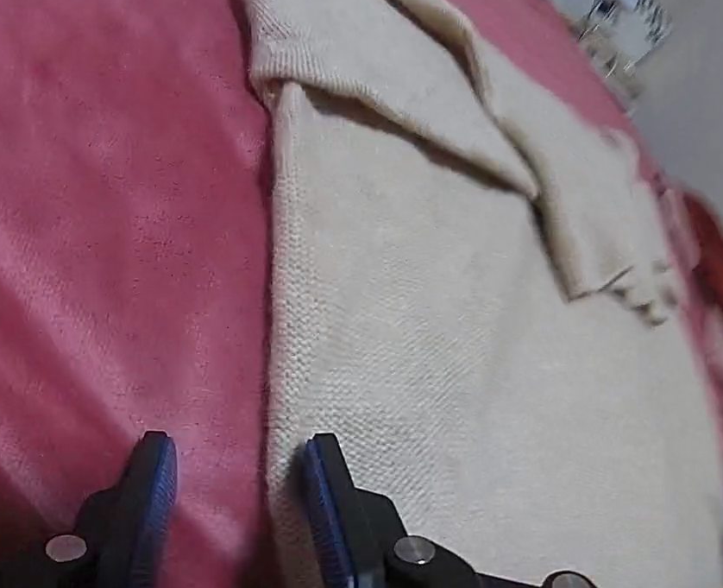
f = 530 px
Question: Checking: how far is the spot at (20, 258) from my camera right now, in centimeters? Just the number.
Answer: 9

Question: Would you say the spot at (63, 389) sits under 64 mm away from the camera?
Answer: No.

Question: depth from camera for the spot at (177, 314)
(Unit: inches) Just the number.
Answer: 5

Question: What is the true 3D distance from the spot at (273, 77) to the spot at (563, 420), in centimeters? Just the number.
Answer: 18

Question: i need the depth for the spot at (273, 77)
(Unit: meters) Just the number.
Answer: 0.16

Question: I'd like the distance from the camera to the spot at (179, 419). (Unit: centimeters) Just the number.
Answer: 11

